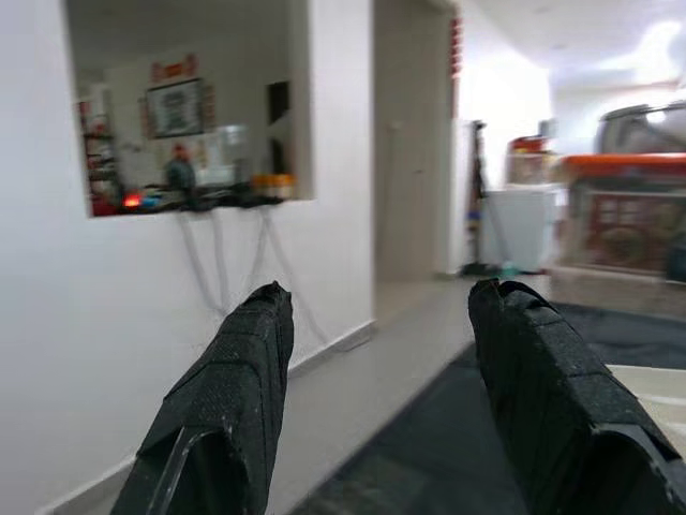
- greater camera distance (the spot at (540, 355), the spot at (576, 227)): the spot at (576, 227)
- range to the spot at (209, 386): 67 mm
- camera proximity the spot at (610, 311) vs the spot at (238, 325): the spot at (238, 325)
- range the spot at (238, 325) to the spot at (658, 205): 1181 mm
